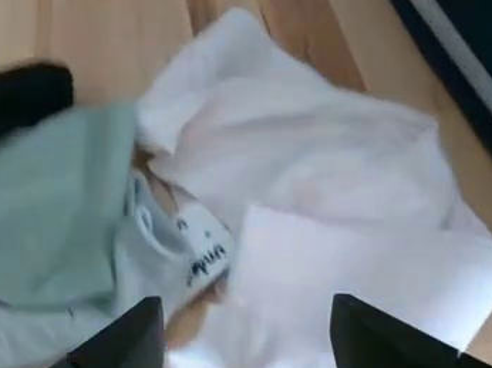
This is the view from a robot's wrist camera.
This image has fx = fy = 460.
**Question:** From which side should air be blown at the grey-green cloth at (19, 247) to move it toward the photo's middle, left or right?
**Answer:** left

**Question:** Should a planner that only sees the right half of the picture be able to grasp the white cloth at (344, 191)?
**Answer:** yes

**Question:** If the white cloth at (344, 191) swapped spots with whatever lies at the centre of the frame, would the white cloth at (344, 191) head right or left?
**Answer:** left

